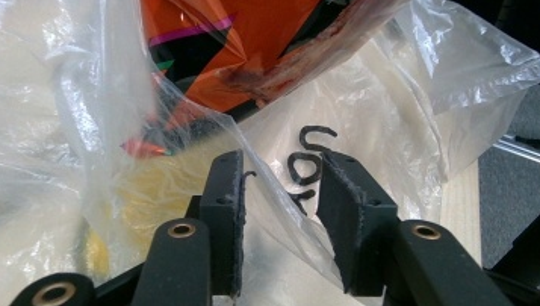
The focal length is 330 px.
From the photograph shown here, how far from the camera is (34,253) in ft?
0.57

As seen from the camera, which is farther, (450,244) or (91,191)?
(91,191)

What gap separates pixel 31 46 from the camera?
23.3cm

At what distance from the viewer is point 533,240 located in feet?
1.32

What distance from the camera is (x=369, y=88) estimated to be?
0.963 feet

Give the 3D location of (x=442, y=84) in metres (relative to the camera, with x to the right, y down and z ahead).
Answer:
(0.156, -0.062, 0.304)

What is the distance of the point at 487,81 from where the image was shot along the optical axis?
30.8cm

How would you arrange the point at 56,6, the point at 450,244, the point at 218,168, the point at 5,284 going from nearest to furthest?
the point at 450,244 → the point at 218,168 → the point at 5,284 → the point at 56,6

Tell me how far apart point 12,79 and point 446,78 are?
1.160 ft

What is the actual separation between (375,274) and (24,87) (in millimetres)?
251

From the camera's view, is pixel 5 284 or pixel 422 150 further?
pixel 422 150

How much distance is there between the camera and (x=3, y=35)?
23.0 centimetres

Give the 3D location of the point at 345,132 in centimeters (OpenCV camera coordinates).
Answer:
(6.0, -1.6, 26.5)

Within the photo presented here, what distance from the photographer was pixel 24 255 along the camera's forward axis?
0.569 feet

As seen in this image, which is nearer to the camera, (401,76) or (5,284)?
(5,284)

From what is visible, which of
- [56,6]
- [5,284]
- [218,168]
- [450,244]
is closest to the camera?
[450,244]

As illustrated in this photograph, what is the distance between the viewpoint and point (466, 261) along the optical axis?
0.205 ft

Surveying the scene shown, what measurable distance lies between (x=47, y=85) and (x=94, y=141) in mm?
62

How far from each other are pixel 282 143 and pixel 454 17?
23.2cm

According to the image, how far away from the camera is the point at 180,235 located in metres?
0.07

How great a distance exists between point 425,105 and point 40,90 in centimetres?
29.9

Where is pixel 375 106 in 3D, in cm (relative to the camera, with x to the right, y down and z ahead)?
(8.9, -3.9, 28.4)

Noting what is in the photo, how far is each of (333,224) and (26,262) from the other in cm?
17.4
